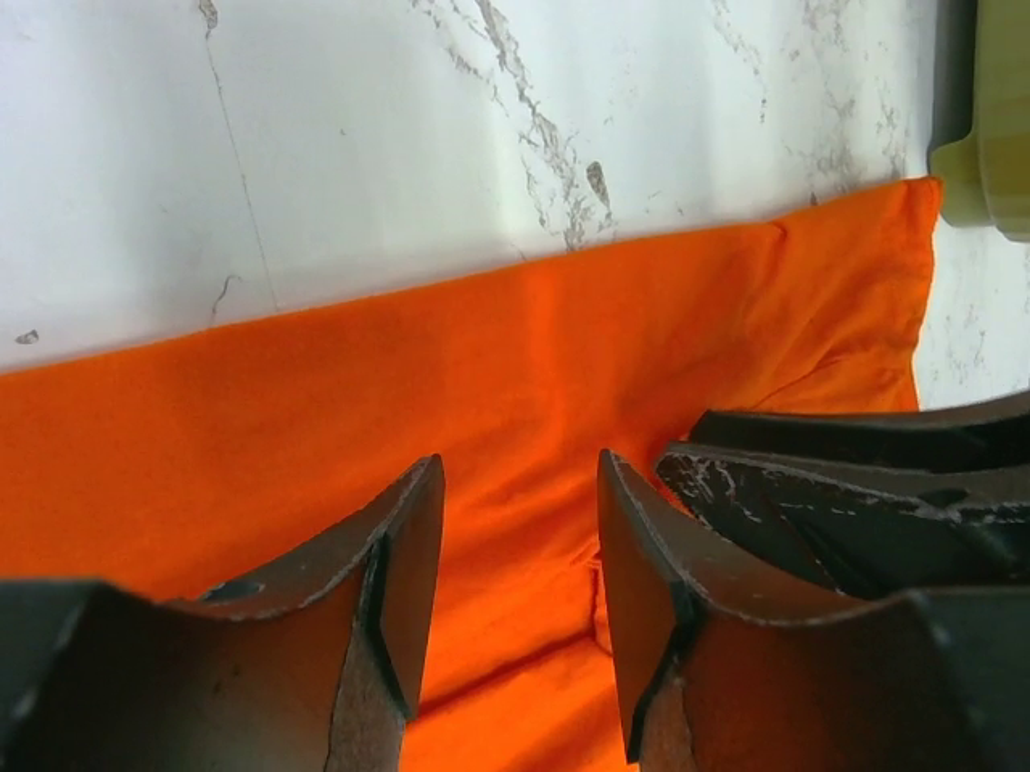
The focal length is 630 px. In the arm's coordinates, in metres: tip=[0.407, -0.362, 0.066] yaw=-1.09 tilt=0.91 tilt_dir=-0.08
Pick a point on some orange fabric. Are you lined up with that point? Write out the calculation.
Orange fabric: pixel (166, 465)
Going straight down, the gripper lands at: (427, 430)
Error right in the picture ≈ -0.069 m
Error up in the picture ≈ 0.000 m
Picture right, in the arm's axes = (cos(yaw), sin(yaw)) = (cos(-1.09), sin(-1.09)) = (0.462, -0.887)
Picture up, in the arm's axes = (-sin(yaw), cos(yaw)) = (0.887, 0.462)
Move = error right × picture right + error up × picture up = -0.069 × (0.462, -0.887) + 0.000 × (0.887, 0.462) = (-0.032, 0.061) m
Target = tip + move = (0.407, -0.362) + (-0.032, 0.061) = (0.375, -0.301) m
Length of the move = √((-0.032)² + 0.061²) = 0.069 m
Lined up (within 0.02 m)? 0.069 ≥ 0.02, so no
